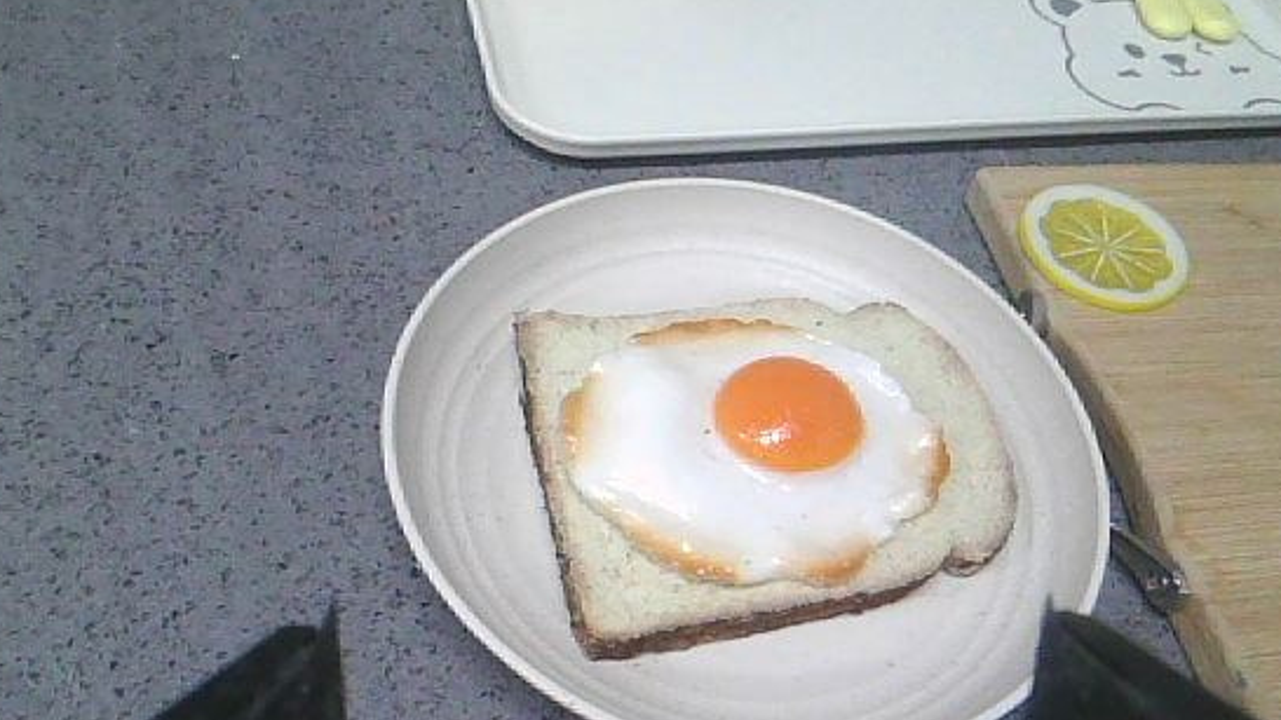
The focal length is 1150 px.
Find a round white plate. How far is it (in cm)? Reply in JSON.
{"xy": [883, 685], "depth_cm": 29.4}
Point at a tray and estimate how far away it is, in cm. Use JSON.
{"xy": [695, 31], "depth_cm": 47.9}
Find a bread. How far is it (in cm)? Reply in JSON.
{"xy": [634, 606], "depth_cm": 28.3}
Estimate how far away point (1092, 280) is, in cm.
38.5
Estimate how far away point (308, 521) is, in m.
0.304
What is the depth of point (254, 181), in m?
0.380
